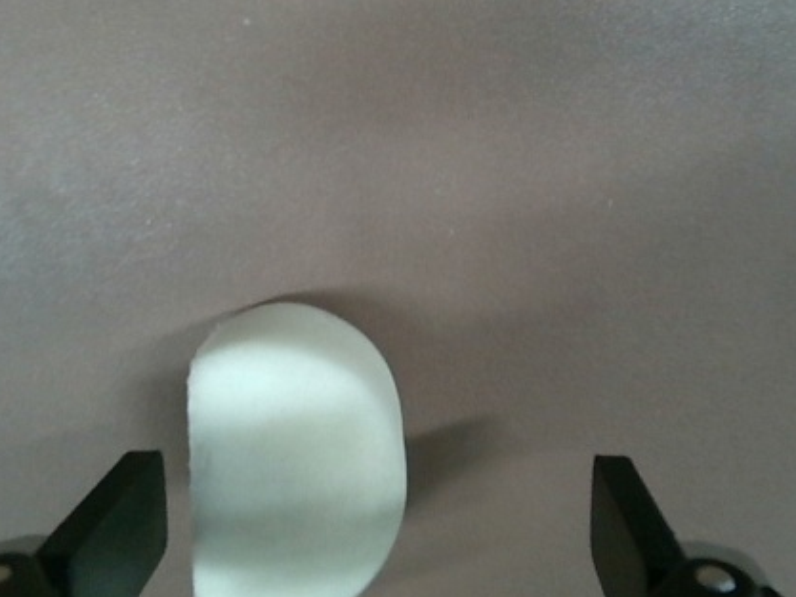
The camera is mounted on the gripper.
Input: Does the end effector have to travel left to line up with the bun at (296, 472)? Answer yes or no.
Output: Yes
